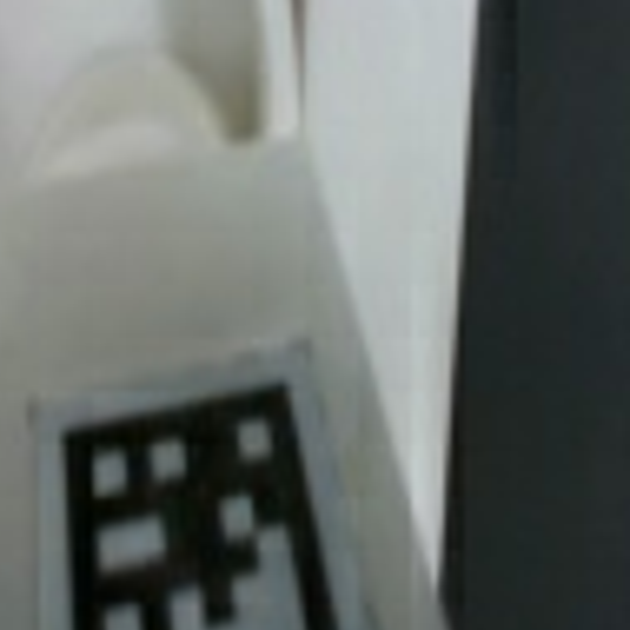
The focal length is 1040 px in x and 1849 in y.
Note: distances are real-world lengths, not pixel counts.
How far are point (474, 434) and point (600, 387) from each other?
2.0 centimetres

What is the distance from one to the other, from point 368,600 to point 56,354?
3.2 centimetres

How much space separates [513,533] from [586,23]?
0.047m

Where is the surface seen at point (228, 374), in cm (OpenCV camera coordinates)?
(-0.8, 0.3, 9.5)

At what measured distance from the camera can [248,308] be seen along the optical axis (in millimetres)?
99

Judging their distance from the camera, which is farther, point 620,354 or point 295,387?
point 620,354

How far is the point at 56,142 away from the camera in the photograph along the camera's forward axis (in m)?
0.135

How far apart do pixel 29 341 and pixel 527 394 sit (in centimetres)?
9.3

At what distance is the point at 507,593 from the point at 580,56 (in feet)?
0.166

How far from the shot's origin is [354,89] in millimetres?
123

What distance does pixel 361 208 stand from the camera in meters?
0.126

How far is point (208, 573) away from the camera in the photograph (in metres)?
0.084

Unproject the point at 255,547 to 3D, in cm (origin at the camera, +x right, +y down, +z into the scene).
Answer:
(-0.5, 1.1, 8.6)

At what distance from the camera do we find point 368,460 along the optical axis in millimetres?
91

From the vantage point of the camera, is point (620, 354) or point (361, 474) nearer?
point (361, 474)

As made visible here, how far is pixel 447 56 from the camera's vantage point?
123 millimetres

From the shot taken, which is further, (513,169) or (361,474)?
(513,169)

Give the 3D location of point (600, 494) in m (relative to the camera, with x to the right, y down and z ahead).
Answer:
(0.046, 0.016, 0.172)

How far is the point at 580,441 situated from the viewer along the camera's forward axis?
0.558 feet

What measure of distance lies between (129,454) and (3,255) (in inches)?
0.84

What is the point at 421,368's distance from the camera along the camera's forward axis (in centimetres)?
13.1
